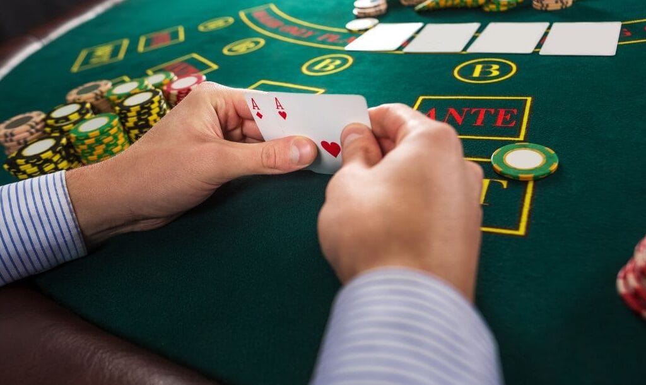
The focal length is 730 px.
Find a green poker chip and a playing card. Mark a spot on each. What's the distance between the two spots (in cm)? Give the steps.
Green poker chip: at (525, 161), depth: about 44.1 cm
Playing card: at (320, 122), depth: about 43.7 cm
Offset across the image: about 12.5 cm
Depth offset = 44.1 - 43.7 = 0.4 cm
Distance = sqrt(offset across the image^2 + depth offset^2) = sqrt(12.5^2 + 0.4^2) = 12.5 cm
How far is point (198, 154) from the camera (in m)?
0.450
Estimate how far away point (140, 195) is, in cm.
44.9
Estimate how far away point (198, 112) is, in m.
0.472
